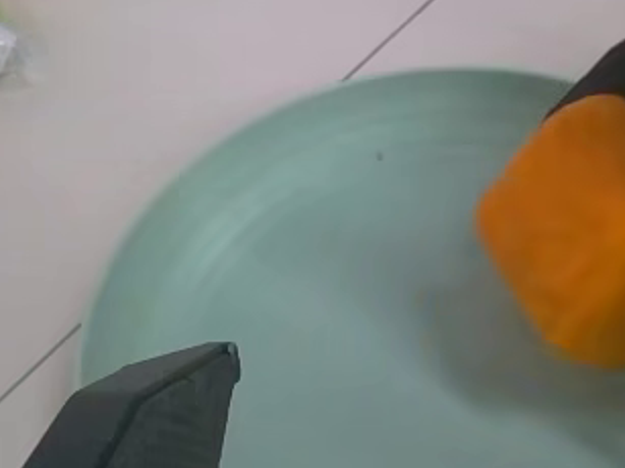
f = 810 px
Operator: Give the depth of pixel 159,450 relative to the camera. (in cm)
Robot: 7.9 cm
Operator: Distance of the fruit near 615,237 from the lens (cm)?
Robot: 16.1 cm
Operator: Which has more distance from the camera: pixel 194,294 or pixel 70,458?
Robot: pixel 194,294
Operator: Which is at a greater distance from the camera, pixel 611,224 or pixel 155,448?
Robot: pixel 611,224
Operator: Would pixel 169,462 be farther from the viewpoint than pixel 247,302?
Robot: nope
